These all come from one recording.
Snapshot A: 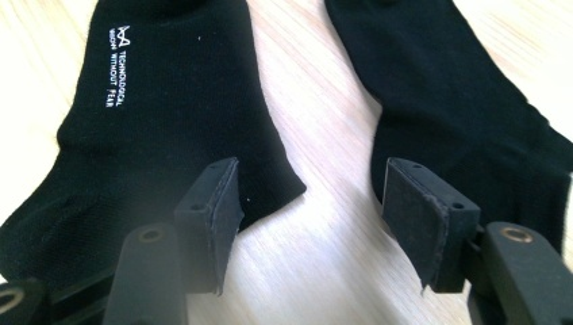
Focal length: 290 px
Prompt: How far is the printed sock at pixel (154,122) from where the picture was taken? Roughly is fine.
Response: 11 cm

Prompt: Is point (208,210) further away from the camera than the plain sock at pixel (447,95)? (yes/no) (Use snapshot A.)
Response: no

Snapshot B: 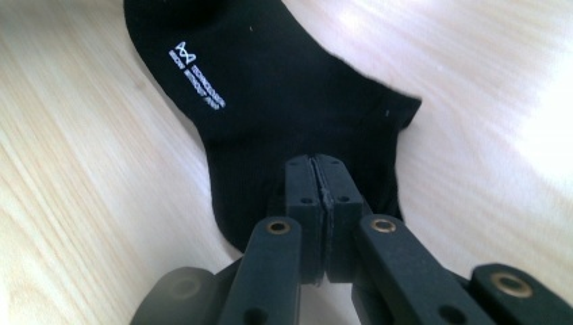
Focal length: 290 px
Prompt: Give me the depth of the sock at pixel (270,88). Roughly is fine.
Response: 14 cm

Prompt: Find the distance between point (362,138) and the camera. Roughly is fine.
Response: 12 cm

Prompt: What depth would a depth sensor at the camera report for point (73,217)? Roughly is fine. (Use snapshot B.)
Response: 12 cm

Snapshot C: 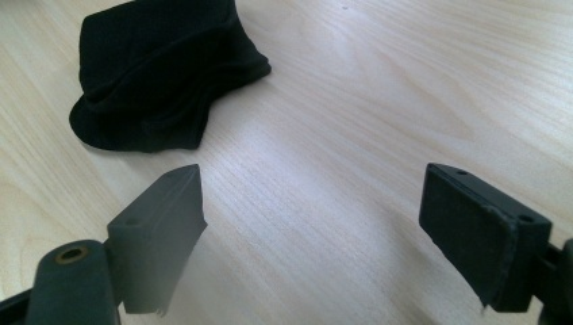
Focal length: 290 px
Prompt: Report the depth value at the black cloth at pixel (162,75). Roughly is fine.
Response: 12 cm

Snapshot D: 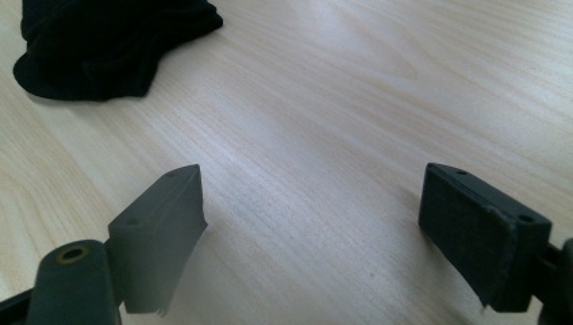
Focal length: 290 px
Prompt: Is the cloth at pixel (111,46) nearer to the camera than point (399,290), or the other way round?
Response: point (399,290)

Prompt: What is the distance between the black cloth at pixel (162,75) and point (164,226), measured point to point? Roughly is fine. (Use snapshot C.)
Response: 8 cm

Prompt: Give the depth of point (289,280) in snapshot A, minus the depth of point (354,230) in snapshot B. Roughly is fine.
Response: 4 cm

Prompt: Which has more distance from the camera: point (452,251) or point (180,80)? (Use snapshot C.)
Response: point (180,80)

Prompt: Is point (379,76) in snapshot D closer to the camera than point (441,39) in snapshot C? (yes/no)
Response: yes

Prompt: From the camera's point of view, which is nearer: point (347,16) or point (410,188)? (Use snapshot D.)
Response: point (410,188)

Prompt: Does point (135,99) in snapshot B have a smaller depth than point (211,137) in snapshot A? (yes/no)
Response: no

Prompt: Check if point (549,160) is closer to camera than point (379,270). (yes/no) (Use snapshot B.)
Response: no

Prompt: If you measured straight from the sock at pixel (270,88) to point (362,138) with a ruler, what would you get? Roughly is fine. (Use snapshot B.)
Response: 5 cm

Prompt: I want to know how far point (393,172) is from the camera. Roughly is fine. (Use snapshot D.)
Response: 11 cm

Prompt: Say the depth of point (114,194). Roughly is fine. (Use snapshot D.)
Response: 12 cm

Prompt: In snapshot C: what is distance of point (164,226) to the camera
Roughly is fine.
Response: 7 cm

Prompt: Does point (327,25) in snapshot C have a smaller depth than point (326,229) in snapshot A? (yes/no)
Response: no

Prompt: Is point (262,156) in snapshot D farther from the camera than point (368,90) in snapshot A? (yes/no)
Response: no

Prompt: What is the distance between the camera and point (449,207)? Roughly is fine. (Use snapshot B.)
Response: 12 cm

